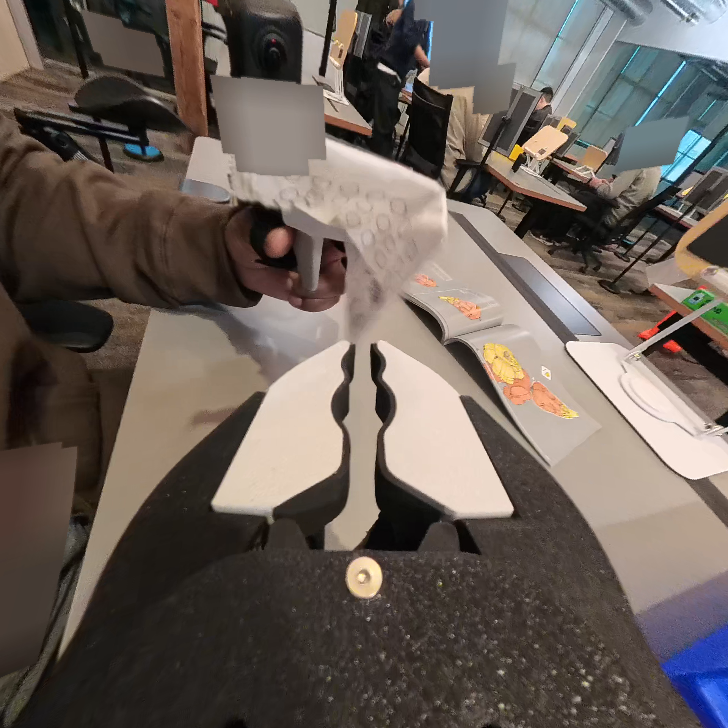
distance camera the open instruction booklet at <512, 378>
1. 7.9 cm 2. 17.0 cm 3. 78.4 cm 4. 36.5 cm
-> 4
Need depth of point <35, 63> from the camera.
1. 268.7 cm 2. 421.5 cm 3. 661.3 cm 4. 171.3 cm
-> 1
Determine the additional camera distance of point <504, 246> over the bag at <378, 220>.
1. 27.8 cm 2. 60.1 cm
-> 2
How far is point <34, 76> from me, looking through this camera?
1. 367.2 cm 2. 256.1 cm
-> 2
